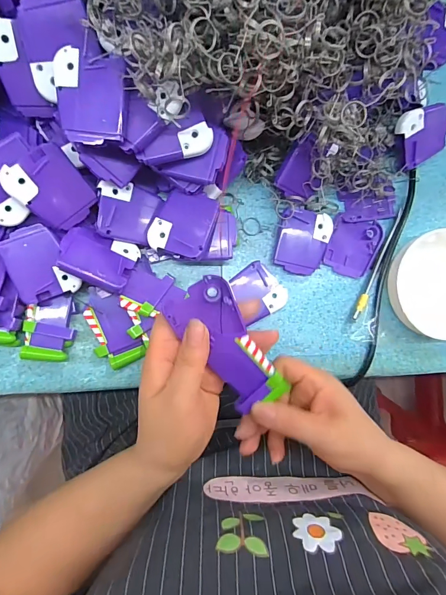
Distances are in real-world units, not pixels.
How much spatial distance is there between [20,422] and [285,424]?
60.5 cm

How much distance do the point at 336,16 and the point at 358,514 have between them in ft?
1.219

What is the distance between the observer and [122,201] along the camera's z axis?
1.019ft

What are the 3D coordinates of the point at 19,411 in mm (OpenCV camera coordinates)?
(-390, 220, 677)

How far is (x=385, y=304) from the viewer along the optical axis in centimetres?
36.1

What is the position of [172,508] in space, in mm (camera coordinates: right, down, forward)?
(-40, 169, 283)

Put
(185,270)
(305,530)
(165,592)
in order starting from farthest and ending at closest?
(185,270)
(305,530)
(165,592)

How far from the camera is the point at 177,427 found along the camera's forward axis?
23.7 centimetres

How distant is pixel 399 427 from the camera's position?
41.37 inches

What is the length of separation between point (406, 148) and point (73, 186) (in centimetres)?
31.0

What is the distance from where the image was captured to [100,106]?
0.251m

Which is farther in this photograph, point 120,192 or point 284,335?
point 284,335

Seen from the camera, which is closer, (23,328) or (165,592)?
(165,592)

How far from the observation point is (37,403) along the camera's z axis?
0.718 m

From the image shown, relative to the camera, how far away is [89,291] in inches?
12.90

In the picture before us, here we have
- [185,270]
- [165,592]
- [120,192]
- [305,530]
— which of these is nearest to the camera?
[165,592]

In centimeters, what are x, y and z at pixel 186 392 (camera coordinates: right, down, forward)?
(-2.5, 6.5, 24.1)

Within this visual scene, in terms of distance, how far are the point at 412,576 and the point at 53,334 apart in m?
0.318

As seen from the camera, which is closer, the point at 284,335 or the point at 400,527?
the point at 400,527

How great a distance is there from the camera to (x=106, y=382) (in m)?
0.336

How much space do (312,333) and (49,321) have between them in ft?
0.820

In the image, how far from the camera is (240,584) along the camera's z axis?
22.6cm

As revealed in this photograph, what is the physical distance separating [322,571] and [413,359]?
22.5 cm
